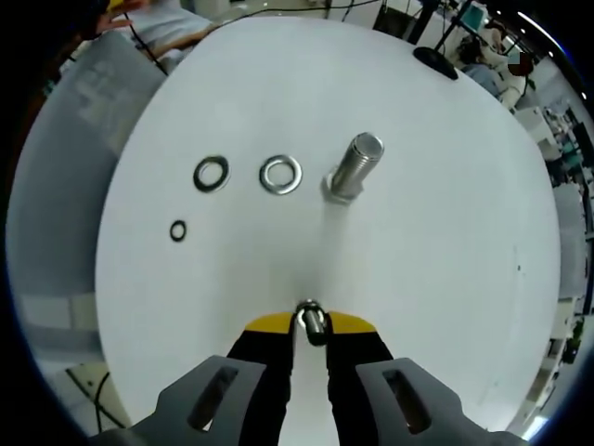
Question: what depth is the small washer located at 279,190 at
1: 15.4 centimeters 2: 31.1 centimeters 3: 63.0 centimeters
Answer: 1

Question: Find the true width of the small washer located at 279,190.
1: 3.4 centimeters 2: 2.0 centimeters 3: 5.7 centimeters 4: 9.6 centimeters
Answer: 1

